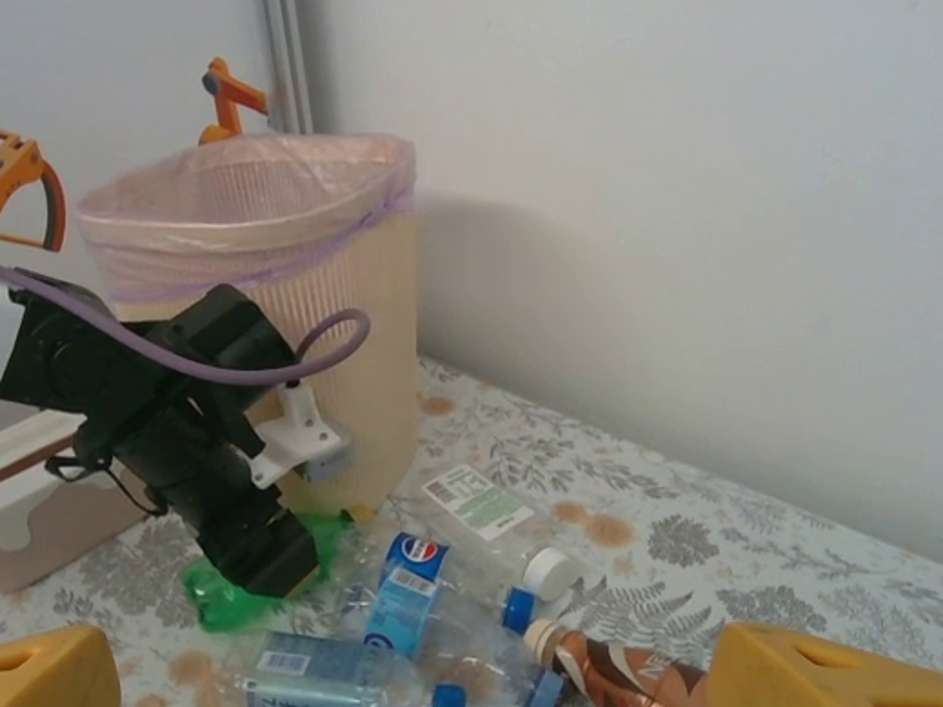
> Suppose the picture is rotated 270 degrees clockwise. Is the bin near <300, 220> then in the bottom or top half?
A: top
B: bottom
B
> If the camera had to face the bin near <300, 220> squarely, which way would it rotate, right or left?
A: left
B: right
A
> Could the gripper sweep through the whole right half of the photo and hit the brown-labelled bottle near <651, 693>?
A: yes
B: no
A
